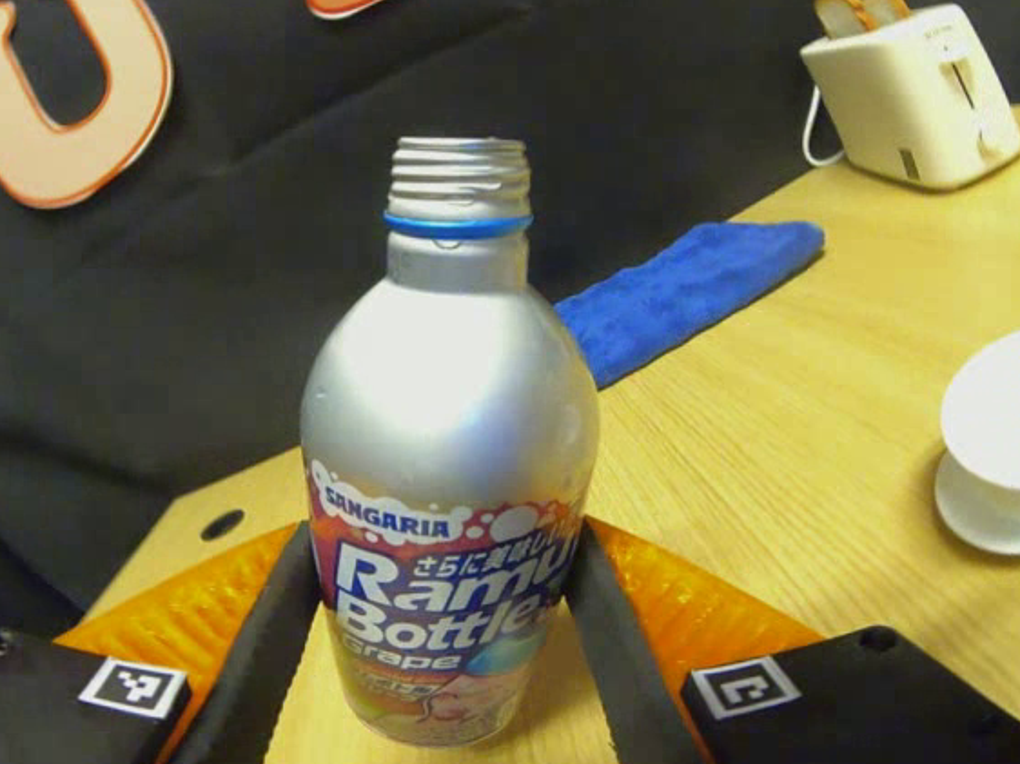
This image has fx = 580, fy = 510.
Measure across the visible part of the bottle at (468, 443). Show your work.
Physical size ≈ 5.5 cm
Edges: (302, 443), (596, 443)
Apparent size = 596 - 302 = 294 px
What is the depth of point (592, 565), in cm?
11.5
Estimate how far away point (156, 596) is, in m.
0.10
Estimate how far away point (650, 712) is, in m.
0.06
